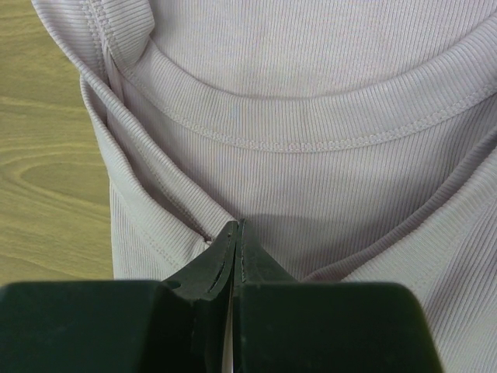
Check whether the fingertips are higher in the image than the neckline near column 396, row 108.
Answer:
no
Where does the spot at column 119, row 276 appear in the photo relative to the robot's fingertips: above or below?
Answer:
below
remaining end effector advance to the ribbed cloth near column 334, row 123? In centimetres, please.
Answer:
about 2.7 cm
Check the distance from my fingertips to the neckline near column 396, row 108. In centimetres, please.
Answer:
about 8.7 cm
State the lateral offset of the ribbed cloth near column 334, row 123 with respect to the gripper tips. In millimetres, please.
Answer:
42 mm to the right
